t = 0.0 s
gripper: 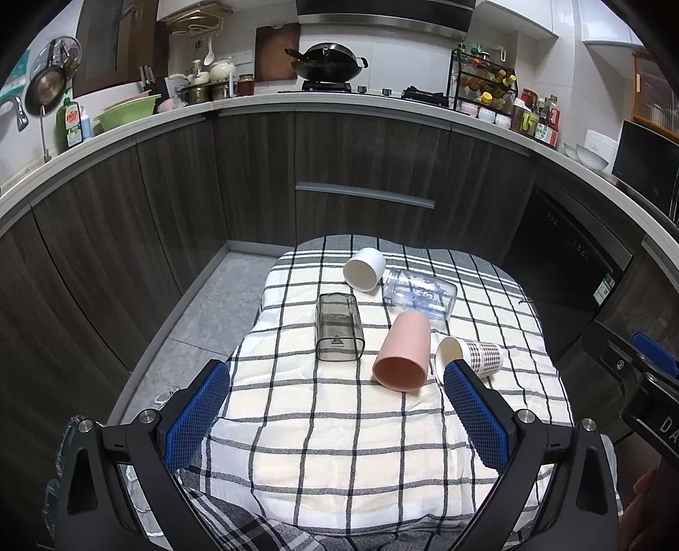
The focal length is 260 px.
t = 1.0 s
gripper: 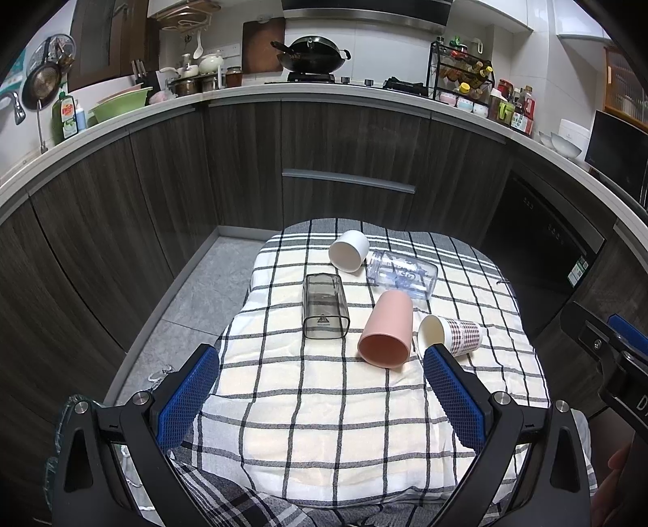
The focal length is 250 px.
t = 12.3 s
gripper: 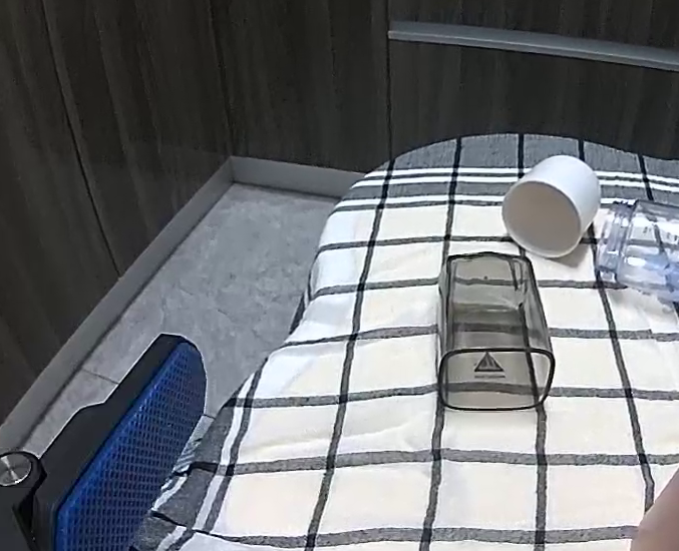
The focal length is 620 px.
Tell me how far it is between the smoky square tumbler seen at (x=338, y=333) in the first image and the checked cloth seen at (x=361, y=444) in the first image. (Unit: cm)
17.9 cm.
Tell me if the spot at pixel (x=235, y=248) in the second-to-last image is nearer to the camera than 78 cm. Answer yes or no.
No.
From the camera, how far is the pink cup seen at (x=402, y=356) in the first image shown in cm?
30.0 cm.
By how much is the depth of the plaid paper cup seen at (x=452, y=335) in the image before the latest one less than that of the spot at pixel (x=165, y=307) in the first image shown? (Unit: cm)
55.1 cm.
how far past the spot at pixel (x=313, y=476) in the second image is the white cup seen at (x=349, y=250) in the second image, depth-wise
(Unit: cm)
23.0 cm.
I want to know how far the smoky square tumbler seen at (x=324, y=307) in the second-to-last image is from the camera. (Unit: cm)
41.2 cm.
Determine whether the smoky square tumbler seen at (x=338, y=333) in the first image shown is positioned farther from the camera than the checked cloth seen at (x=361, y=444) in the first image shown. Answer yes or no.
Yes.
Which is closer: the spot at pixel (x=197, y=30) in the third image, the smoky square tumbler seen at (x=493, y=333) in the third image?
The smoky square tumbler seen at (x=493, y=333) in the third image.
